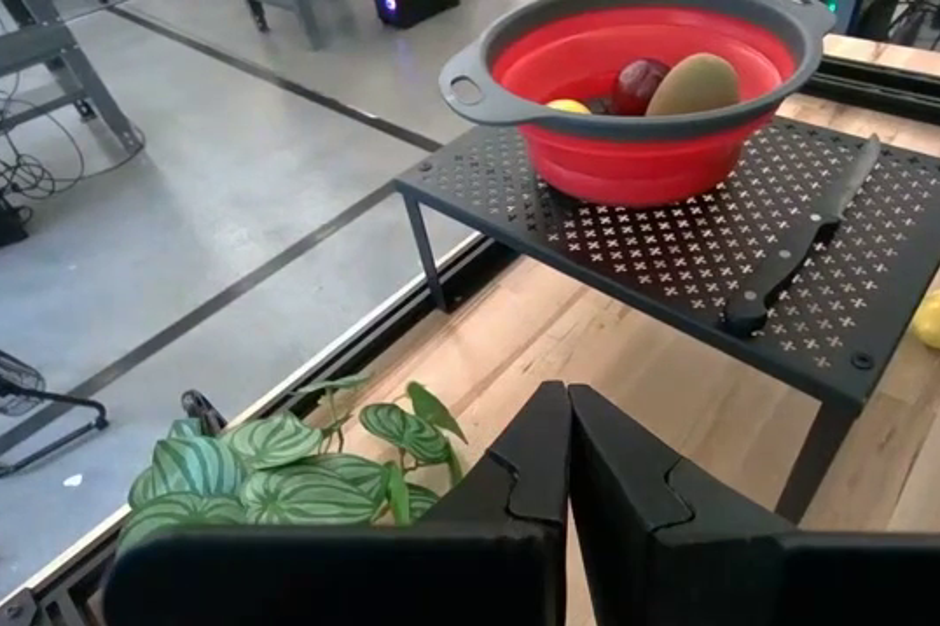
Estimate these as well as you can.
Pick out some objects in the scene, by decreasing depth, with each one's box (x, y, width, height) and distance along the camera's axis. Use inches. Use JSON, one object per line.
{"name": "red colander", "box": [439, 0, 396, 206], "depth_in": 15.6}
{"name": "dark red fruit", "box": [612, 58, 59, 57], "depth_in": 15.0}
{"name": "brown kiwi", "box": [645, 52, 94, 63], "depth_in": 13.0}
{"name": "black knife", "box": [723, 135, 159, 201], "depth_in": 10.8}
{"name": "green leafy plant", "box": [119, 374, 348, 179], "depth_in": 10.3}

